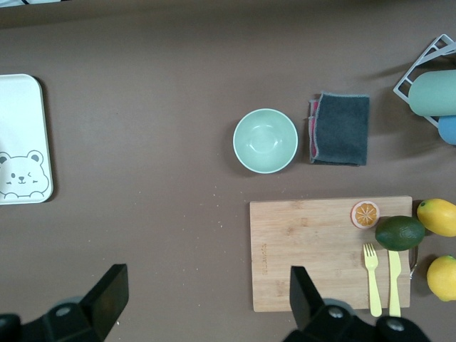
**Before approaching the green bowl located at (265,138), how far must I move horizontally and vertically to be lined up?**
right 8.6 centimetres, then up 8.1 centimetres

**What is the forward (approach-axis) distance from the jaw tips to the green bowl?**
40.0 centimetres

